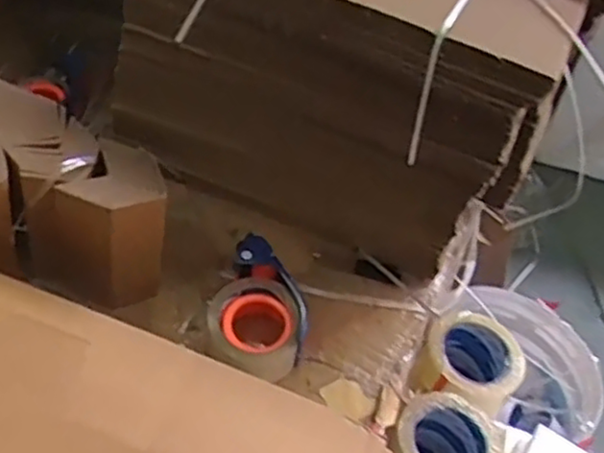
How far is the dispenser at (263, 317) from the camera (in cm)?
78.6
